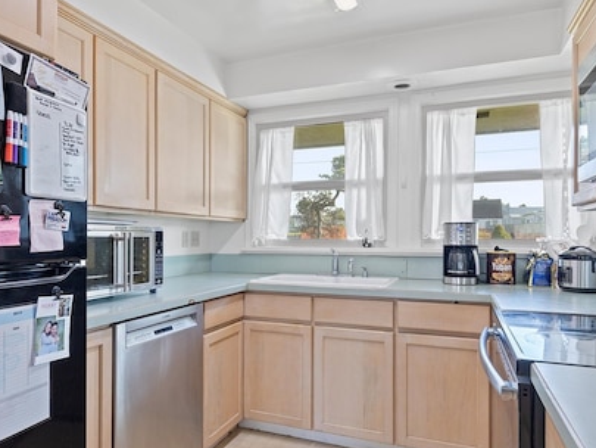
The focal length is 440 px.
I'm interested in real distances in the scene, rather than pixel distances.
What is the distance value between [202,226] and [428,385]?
1.95m

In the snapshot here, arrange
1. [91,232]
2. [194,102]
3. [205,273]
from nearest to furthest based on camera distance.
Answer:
1. [91,232]
2. [194,102]
3. [205,273]

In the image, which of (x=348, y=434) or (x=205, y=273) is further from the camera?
(x=205, y=273)

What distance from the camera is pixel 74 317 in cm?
132

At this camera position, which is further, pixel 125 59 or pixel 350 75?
pixel 350 75

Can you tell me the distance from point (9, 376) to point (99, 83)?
1.34 m

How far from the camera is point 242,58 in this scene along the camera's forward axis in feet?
10.2

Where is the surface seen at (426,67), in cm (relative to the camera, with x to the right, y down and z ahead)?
(78, -96, 273)

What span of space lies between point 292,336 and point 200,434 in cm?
71

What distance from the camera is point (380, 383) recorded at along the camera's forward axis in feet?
7.82

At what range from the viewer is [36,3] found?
1.40 metres

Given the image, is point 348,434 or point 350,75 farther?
point 350,75

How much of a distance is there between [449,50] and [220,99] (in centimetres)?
150

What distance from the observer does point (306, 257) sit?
318 cm

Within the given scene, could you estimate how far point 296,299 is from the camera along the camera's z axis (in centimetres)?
254

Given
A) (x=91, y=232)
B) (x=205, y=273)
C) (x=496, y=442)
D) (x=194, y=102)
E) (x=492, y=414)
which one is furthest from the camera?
(x=205, y=273)

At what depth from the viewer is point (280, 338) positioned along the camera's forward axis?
8.43 feet

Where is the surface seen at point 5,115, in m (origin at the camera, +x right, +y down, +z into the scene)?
(-0.76, -0.28, 1.11)

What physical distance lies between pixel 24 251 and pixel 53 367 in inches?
13.9

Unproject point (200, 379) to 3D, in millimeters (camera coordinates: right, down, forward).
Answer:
(-495, 787, 2176)

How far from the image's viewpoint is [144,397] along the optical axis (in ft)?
5.86

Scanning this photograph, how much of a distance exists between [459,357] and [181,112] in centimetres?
204

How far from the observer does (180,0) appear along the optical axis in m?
2.39
